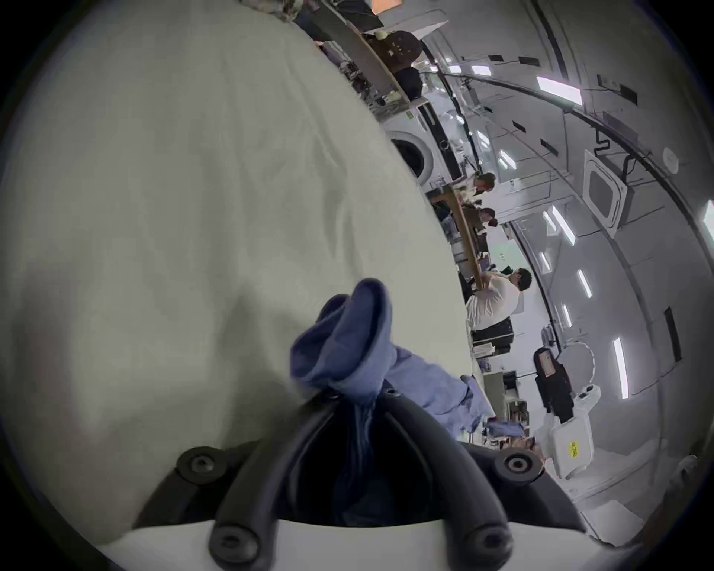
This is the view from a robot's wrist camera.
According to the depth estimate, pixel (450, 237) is 2664 millimeters from the camera.
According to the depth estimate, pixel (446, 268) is 833 millimeters from the camera.
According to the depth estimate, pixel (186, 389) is 63 millimeters from the camera.
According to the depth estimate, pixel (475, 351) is 945 millimeters from the camera.
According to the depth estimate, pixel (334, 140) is 248 millimeters from the camera.
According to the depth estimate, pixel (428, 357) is 338 millimeters from the camera.
